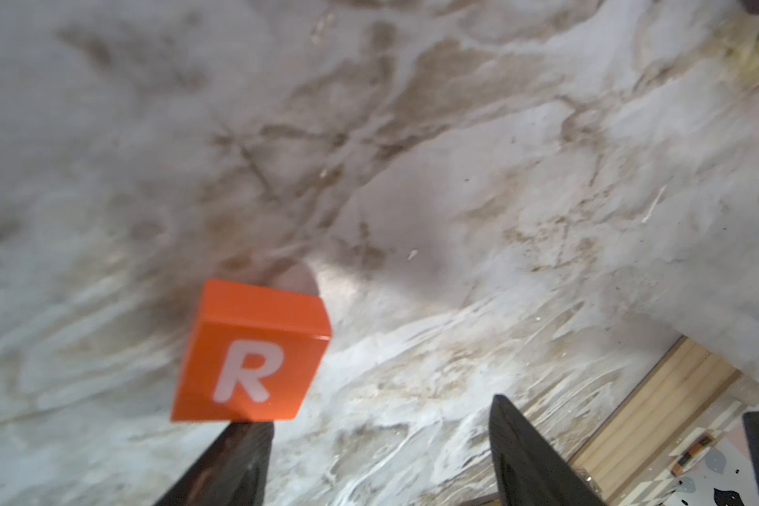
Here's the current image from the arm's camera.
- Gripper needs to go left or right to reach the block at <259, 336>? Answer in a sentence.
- The block at <259, 336> is positioned to the gripper's left.
